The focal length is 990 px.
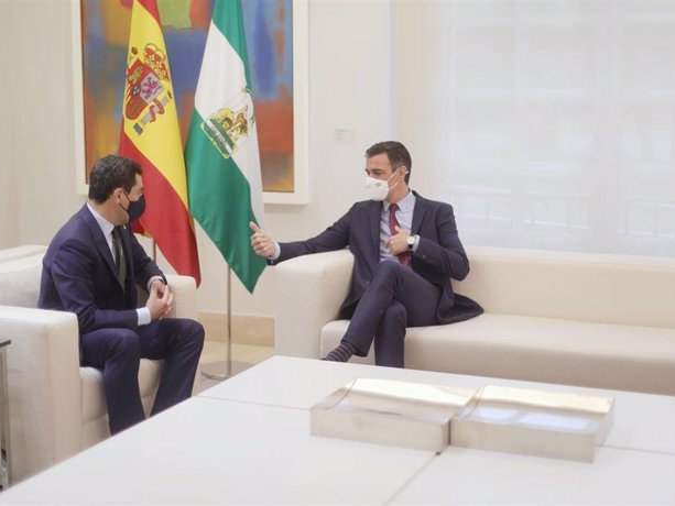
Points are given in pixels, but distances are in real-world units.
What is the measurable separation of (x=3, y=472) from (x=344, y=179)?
2.82 m

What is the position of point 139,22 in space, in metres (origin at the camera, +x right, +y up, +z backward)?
(-1.02, 1.19, -5.10)

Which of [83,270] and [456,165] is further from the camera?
[456,165]

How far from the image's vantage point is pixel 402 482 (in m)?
2.06

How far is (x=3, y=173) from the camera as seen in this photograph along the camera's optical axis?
6.51 m

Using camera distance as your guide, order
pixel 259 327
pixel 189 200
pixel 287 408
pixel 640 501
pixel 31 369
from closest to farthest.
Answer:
pixel 640 501 → pixel 287 408 → pixel 31 369 → pixel 189 200 → pixel 259 327

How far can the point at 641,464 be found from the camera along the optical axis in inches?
86.0

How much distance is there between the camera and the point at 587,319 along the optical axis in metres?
4.48

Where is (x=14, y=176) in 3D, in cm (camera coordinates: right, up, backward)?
(-213, 50, -649)

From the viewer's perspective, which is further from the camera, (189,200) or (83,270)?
(189,200)

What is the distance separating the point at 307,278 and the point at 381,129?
59.8 inches

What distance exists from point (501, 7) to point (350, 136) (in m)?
1.08

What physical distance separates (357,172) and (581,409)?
336 cm

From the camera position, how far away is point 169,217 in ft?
16.4

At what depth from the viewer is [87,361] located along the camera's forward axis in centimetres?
371

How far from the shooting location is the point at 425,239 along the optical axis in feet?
14.5

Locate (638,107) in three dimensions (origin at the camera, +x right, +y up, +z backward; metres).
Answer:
(1.57, 0.76, -5.17)

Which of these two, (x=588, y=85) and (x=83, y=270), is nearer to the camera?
(x=83, y=270)

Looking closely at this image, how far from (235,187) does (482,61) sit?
1540 mm

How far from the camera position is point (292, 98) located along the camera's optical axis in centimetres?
570

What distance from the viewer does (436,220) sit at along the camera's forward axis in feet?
15.2

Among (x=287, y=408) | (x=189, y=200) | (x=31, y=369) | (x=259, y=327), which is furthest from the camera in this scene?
(x=259, y=327)

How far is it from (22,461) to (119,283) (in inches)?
31.0
